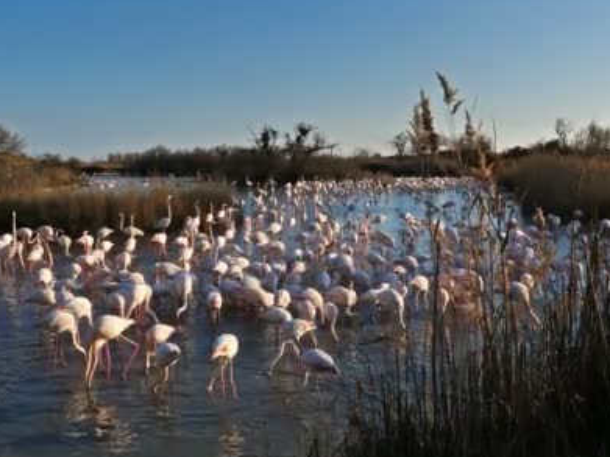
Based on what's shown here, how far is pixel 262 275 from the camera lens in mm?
11160

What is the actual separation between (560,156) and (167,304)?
12561 mm

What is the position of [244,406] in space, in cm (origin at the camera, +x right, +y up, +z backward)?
(-47, -137, -670)

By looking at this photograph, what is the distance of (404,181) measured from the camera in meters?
38.0

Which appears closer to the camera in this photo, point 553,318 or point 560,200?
point 553,318

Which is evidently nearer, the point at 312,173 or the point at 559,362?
the point at 559,362

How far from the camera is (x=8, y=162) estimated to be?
1035 inches

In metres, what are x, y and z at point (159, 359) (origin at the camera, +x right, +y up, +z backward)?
(-1.18, -1.07, -7.17)

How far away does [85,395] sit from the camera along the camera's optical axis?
7.12 meters

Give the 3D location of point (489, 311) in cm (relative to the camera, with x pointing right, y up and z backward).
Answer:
(73, -33, -336)

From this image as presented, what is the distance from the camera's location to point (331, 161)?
44.4m

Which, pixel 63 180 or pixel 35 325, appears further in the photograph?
pixel 63 180

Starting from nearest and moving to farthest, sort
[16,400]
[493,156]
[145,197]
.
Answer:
[493,156], [16,400], [145,197]

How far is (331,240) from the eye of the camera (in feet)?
45.8

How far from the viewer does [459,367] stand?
3.46 meters

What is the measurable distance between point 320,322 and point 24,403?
11.7ft

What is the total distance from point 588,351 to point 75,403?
16.1ft

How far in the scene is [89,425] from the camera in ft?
20.8

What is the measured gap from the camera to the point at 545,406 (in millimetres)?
2816

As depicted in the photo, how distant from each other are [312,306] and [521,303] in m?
2.35

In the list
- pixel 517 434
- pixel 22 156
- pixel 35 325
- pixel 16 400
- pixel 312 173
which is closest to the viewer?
pixel 517 434

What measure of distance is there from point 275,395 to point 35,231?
12.6 meters

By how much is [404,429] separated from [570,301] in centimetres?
85
